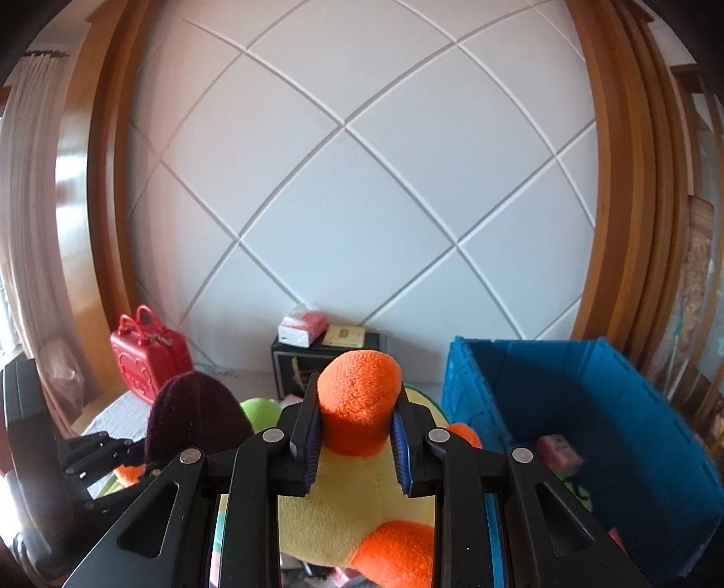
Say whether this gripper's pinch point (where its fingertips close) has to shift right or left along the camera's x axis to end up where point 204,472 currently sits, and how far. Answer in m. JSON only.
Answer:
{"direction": "left", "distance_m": 0.041}

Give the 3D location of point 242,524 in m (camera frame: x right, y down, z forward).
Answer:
(-0.023, 0.044, 0.040)

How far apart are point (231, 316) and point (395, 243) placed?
1.765ft

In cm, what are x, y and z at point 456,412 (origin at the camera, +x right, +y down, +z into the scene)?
(15.8, 16.4, 39.9)

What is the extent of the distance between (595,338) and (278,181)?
1.02 m

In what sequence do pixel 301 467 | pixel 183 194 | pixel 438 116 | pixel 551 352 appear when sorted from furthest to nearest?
1. pixel 183 194
2. pixel 438 116
3. pixel 551 352
4. pixel 301 467

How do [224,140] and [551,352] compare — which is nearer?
[551,352]

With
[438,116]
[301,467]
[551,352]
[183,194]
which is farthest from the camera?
[183,194]

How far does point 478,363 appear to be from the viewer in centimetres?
50.8

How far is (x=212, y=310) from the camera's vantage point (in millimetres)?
804

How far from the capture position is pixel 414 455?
2.64 inches

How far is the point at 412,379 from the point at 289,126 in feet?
2.64

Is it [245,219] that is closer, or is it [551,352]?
[551,352]

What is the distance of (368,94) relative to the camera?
0.55 meters

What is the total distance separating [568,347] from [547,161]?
50.1cm

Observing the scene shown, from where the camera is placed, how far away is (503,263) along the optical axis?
68.2 cm

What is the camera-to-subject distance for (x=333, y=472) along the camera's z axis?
0.10m

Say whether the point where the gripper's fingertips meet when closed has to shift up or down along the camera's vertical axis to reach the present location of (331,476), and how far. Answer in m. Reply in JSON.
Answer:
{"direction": "down", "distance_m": 0.031}

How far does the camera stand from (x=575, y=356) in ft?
1.59

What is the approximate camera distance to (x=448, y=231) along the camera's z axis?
66.6 cm

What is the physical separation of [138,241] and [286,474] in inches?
40.66

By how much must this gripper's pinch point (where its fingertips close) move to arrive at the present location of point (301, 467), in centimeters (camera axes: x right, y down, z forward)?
(-1.6, 0.6, -6.4)

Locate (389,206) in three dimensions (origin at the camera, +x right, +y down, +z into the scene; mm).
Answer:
(83, -253, 657)

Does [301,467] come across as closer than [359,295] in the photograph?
Yes

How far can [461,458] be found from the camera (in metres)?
0.06

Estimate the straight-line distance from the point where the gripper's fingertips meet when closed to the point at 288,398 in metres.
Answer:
0.64

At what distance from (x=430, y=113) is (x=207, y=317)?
0.88 metres
